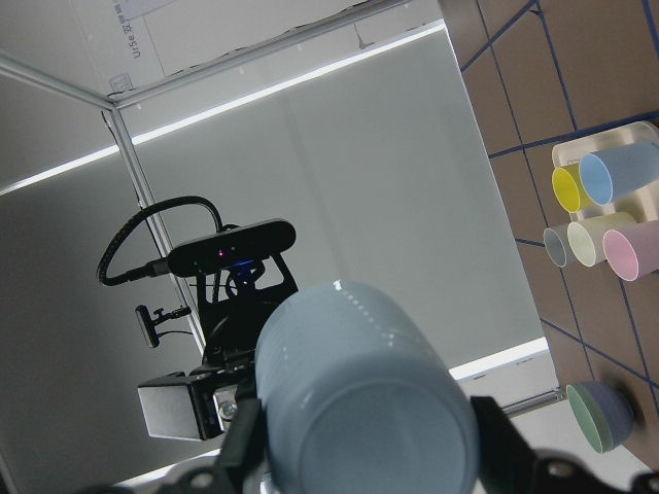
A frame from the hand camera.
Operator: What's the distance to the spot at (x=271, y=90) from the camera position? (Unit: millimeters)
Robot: Close to 2356 millimeters.
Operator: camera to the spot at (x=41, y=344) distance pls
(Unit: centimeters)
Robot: The spot at (x=41, y=344) sits about 246.0 centimeters away.
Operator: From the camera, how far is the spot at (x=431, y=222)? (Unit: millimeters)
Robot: It's 2398 millimeters away.
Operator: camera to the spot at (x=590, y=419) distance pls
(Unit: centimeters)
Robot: It's roughly 101.2 centimeters from the lens.
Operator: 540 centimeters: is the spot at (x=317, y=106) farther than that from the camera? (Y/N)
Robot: N.
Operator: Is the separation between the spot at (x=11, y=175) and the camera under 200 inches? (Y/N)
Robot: Y.
